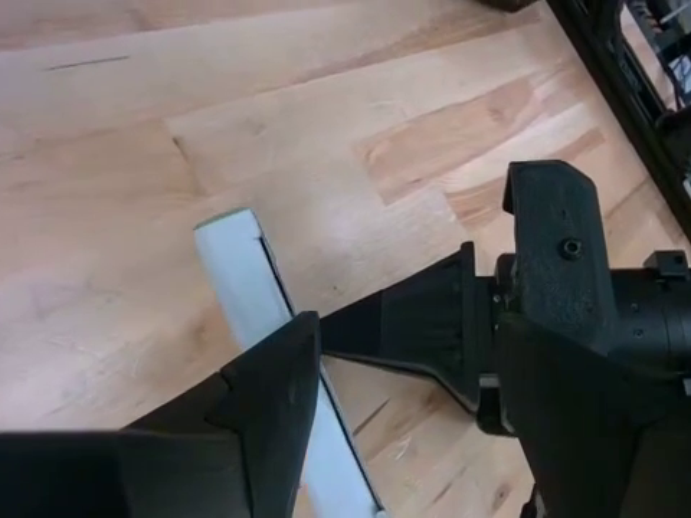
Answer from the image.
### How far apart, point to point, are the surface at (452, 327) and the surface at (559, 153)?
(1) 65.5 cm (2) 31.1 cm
(2) 31.1 cm

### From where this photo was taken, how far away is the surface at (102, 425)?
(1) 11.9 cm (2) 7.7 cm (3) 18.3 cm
(3) 18.3 cm

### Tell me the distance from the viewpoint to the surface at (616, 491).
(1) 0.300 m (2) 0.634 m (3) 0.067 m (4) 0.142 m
(3) 0.067 m

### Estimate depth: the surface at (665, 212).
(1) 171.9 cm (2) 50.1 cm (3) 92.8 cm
(2) 50.1 cm

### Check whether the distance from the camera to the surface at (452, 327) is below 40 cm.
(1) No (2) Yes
(2) Yes

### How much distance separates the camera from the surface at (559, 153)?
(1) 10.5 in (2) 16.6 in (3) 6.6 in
(2) 16.6 in

